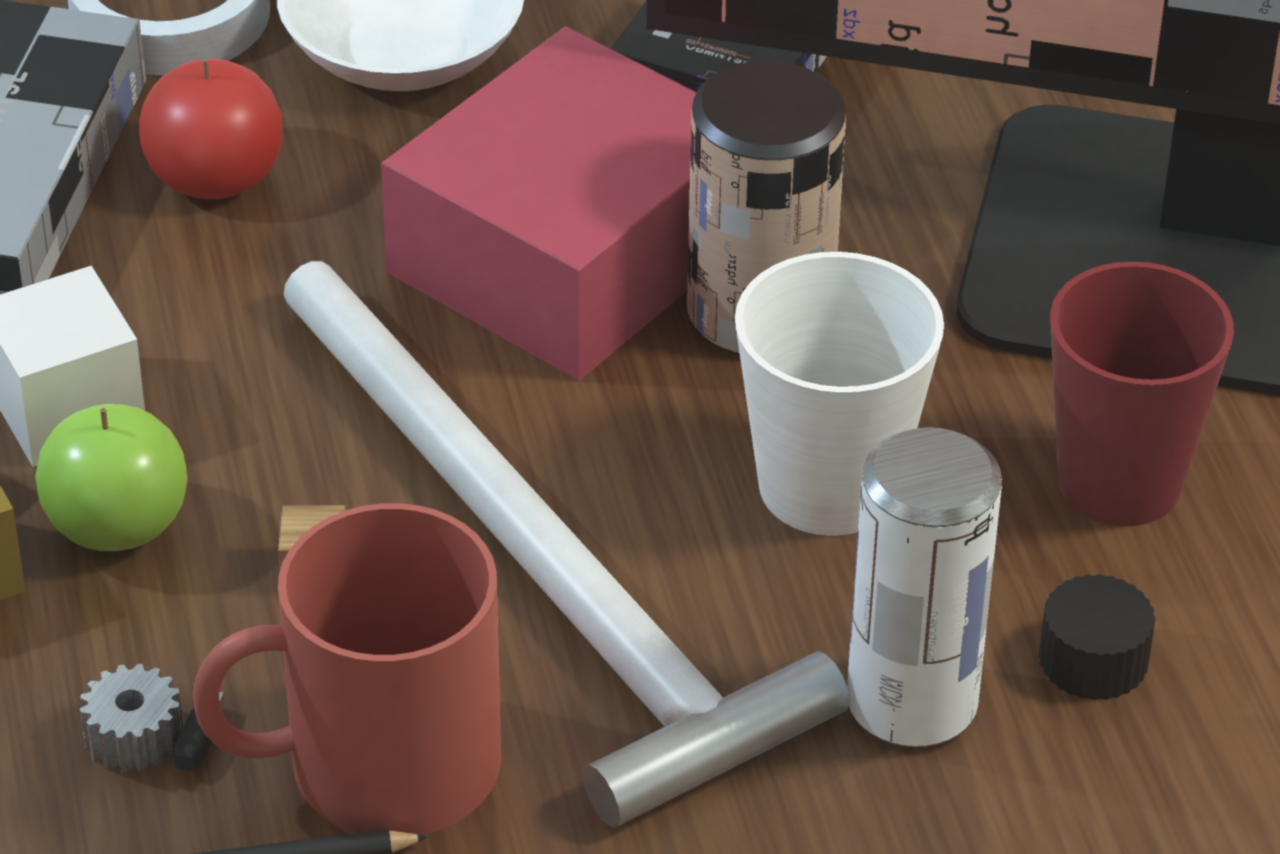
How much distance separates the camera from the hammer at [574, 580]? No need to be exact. about 5 feet
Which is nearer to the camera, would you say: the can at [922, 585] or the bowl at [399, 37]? the can
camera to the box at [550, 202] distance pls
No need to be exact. about 5 feet
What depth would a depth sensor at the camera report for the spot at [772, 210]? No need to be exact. about 5 feet
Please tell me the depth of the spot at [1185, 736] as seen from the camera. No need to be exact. about 5 feet
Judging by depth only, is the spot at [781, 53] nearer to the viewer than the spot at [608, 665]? no
